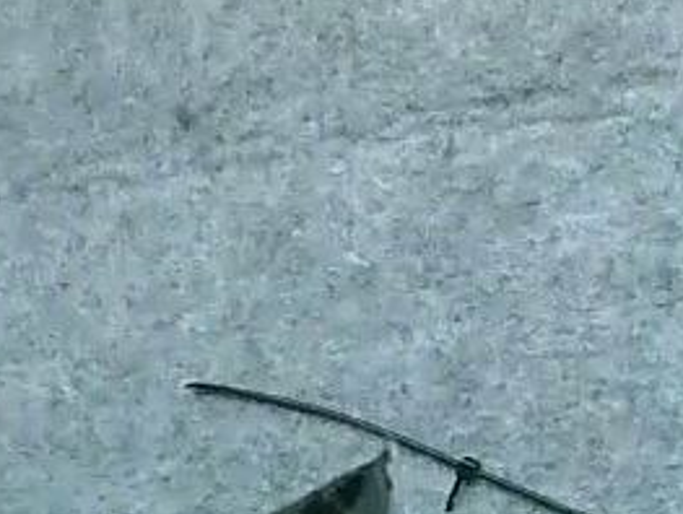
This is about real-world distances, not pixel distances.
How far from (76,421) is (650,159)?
16.3 cm

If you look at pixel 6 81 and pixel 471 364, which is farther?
pixel 6 81

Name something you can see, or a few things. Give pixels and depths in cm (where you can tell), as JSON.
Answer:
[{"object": "black cable tie", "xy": [398, 445]}, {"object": "grey carpet", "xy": [372, 9], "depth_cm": 27.4}]

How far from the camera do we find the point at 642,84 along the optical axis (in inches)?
9.94

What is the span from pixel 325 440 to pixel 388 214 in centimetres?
5.8

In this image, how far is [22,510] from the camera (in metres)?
0.32

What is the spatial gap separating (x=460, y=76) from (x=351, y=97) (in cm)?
2.7

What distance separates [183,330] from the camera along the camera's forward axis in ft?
0.98

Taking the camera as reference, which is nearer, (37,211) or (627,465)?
(627,465)

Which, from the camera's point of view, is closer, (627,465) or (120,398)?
(627,465)

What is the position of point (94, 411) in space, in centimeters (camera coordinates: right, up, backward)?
(-6.4, -4.1, -31.1)

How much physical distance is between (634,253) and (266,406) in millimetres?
99

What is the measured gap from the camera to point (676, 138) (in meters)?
0.25

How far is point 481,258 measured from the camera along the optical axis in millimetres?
269

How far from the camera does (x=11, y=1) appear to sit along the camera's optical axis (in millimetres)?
310

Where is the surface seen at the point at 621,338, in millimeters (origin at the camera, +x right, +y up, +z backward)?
(63, -18, -258)

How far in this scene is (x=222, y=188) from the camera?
292mm

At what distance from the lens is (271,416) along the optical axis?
292mm
